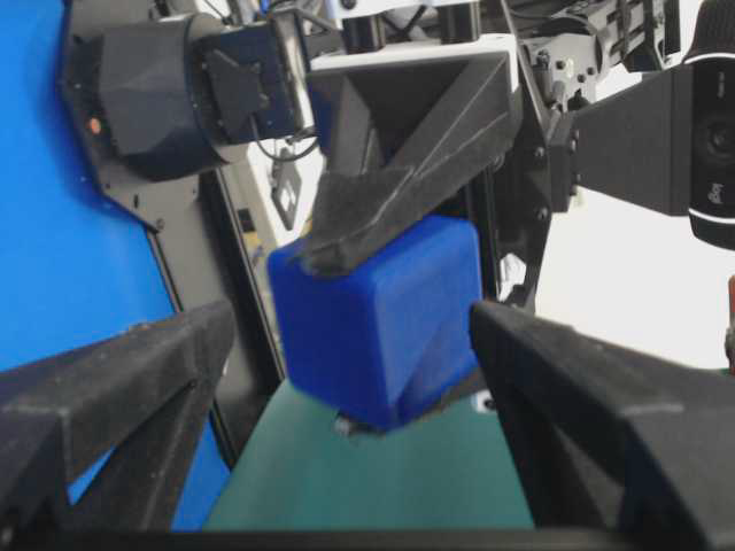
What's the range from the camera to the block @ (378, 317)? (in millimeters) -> around 168 mm
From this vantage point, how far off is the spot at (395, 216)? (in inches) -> around 7.1 in
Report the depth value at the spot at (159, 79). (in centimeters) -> around 55.3 cm
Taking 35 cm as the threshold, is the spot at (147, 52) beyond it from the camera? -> yep
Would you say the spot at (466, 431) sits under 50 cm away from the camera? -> nope
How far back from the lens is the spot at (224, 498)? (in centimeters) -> around 70.4 cm
